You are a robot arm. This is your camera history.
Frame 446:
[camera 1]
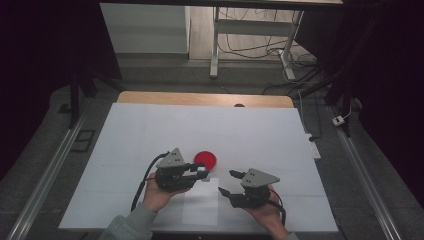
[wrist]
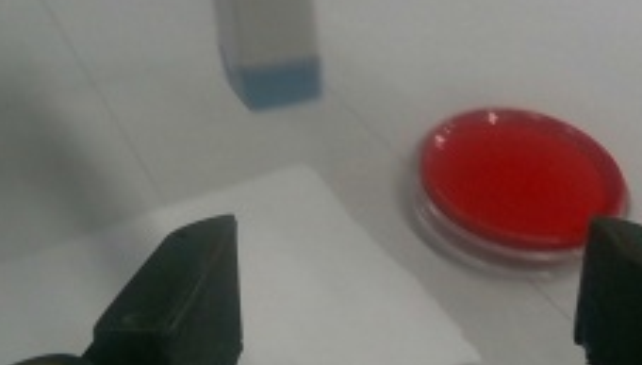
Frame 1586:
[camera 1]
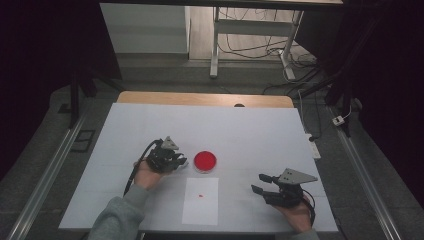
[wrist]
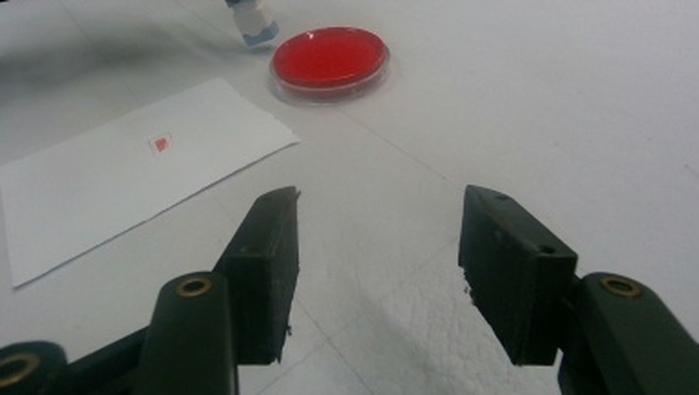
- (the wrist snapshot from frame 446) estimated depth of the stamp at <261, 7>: 4 in
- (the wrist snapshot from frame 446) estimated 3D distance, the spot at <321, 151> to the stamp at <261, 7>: 6 in
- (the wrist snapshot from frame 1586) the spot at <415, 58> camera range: 11 in
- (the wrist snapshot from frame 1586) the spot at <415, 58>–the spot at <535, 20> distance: 4 in
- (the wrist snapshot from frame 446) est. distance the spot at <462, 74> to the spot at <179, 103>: 5 in
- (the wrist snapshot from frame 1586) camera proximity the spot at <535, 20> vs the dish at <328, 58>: The dish at <328, 58>
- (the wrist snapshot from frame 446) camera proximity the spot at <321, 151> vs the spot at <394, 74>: The spot at <321, 151>
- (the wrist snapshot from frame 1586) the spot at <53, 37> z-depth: 14 in
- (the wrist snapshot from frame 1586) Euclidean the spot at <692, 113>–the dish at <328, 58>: 8 in
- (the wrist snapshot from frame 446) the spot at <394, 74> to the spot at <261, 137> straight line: 3 in
